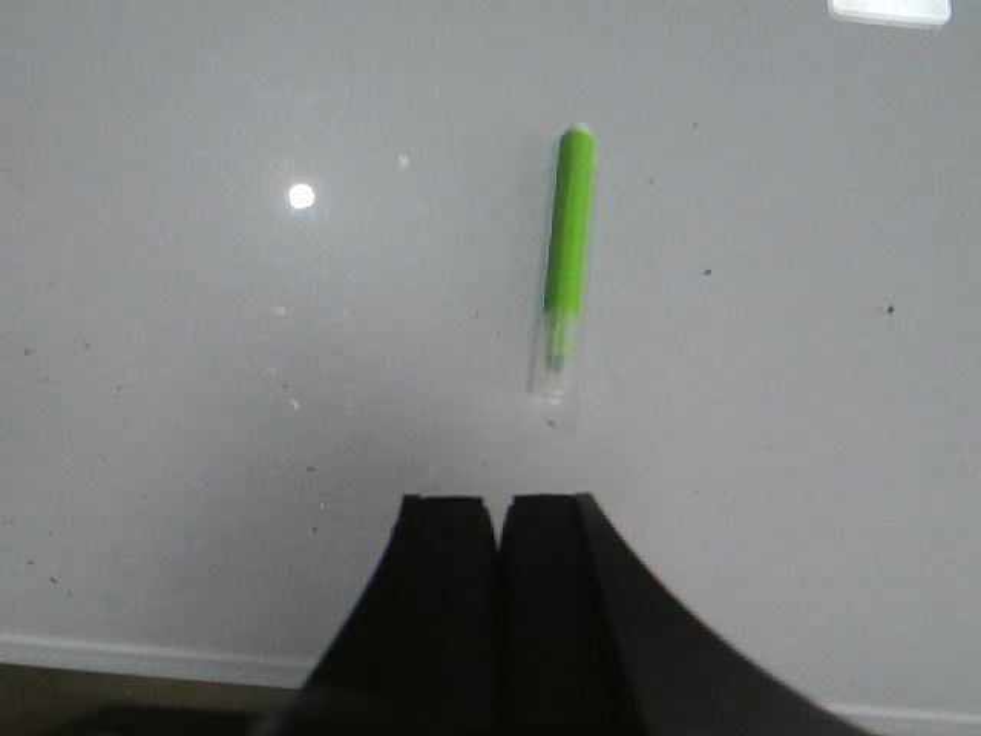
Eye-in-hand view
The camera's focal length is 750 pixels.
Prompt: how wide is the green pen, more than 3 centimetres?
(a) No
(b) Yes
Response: a

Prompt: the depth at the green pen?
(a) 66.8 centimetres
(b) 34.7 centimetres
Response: b

